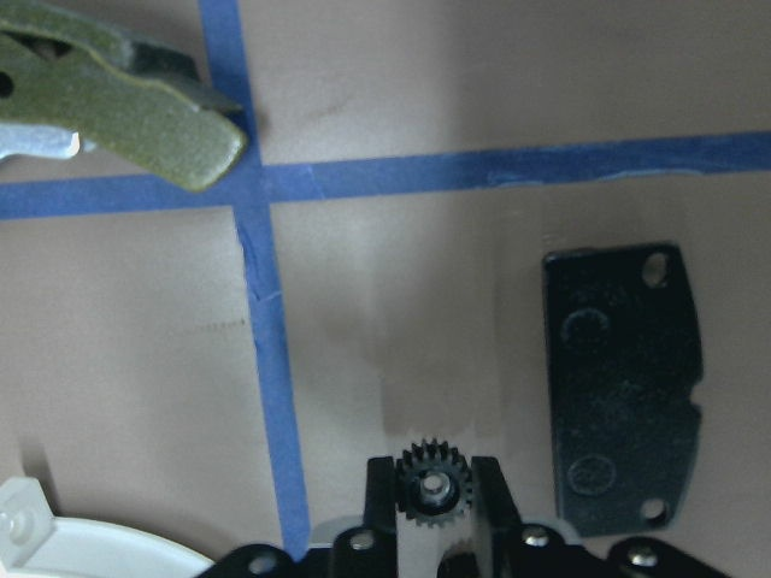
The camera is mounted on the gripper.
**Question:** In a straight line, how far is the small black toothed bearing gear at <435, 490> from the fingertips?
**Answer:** about 0.9 cm

